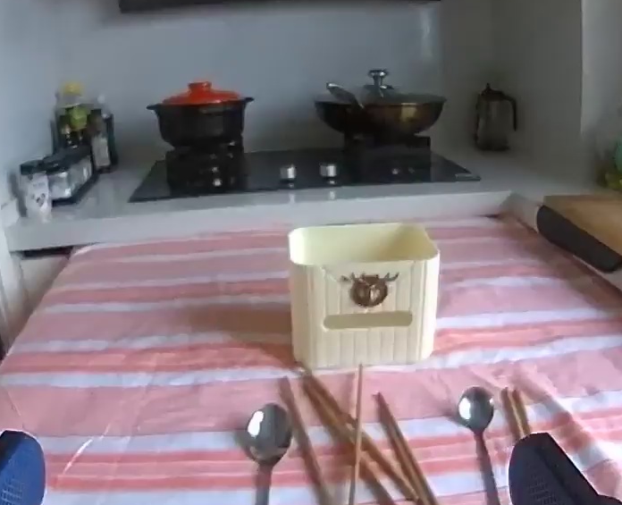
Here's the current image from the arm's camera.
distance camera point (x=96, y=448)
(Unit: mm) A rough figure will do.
The distance from the camera to point (x=96, y=448) is 464 millimeters.
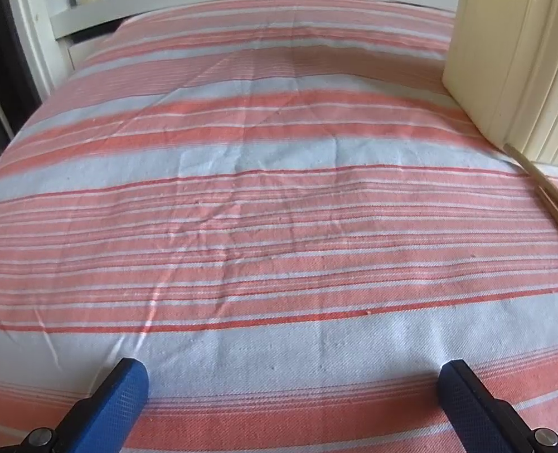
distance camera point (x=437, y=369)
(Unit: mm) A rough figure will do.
The distance from the camera to point (x=437, y=369) is 100 millimeters.
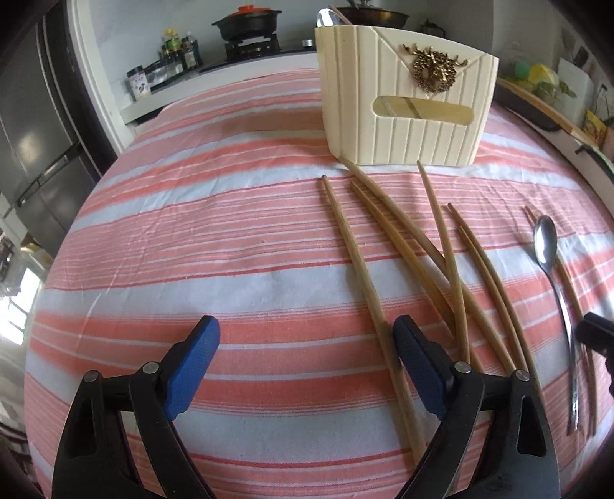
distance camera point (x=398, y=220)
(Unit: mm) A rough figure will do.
The distance from the camera to point (x=398, y=220) is 150 millimeters.
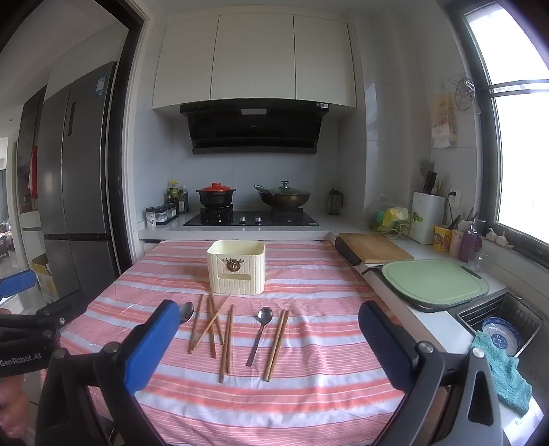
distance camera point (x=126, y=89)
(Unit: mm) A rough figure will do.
The distance from the camera to point (x=126, y=89) is 756 millimeters.
